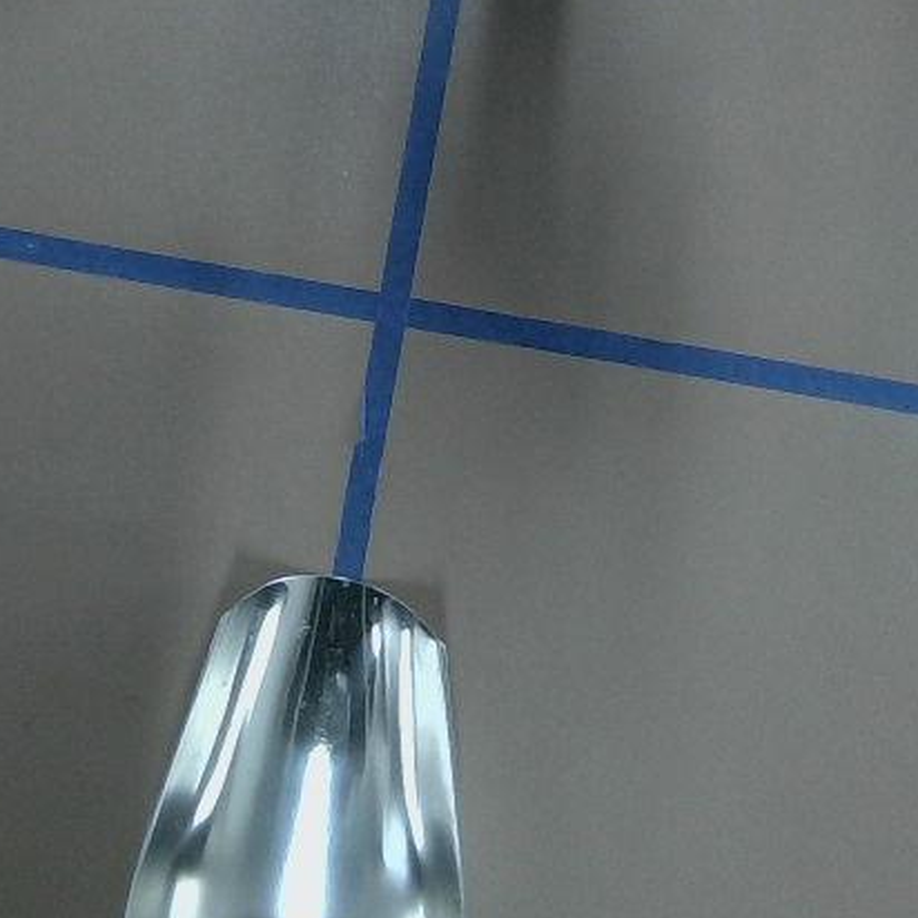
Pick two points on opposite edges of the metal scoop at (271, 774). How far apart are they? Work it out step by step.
True size ≈ 8.7 cm
Edge pixels: (170, 774), (453, 774)
Size in pixels = 453 − 170 = 283 px
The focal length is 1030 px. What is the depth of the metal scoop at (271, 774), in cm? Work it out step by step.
Distance from the camera = focal length × true size / size in pixels = 1030 × 8.7 / 283 = 31.7 cm
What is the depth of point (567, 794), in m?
0.339
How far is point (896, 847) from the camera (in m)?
0.344
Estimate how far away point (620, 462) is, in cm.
34.1
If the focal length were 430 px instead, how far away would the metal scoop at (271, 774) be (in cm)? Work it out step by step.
Distance from the camera = focal length × true size / size in pixels = 430 × 8.7 / 283 = 13.2 cm
